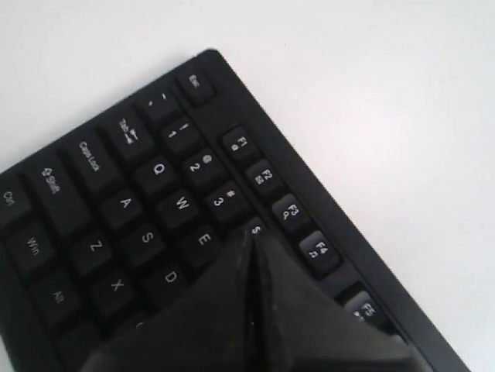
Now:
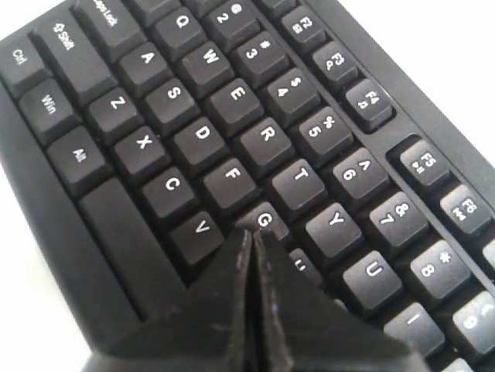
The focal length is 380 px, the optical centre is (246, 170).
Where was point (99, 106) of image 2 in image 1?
[79, 250]
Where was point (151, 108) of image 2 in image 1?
[126, 252]
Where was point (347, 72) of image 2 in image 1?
[301, 223]
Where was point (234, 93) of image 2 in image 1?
[201, 239]
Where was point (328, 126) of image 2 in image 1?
hidden
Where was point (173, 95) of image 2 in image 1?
[146, 240]
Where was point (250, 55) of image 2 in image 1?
[217, 203]
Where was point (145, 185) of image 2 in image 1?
[117, 329]
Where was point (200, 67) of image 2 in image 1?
[173, 213]
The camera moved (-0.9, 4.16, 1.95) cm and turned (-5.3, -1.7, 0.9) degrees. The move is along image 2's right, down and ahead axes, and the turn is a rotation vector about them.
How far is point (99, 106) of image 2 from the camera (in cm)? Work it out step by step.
In image 1: (79, 250)
Lens distortion: small
Without the rotation = (79, 250) rotated by (5.3, 1.7, -0.9) degrees = (96, 216)
Disparity in y = 216 - 106 = 110 px
Pixels from centre = 216 - 170 = 46 px
Depth = (focal length · move down - pixels from centre · move ahead) / disparity = (380 · 4.16 - 46 · 1.95) / 110 = (1580.8 - 89.7) / 110 = 1491.1 / 110 = 13.6 cm
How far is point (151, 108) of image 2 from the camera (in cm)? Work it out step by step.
In image 1: (126, 252)
Lens distortion: small
Without the rotation = (126, 252) rotated by (5.3, 1.7, -0.9) degrees = (141, 217)
Disparity in y = 217 - 108 = 109 px
Pixels from centre = 217 - 170 = 47 px
Depth = (focal length · move down - pixels from centre · move ahead) / disparity = (380 · 4.16 - 47 · 1.95) / 109 = (1580.8 - 91.65) / 109 = 1489.15 / 109 = 13.7 cm
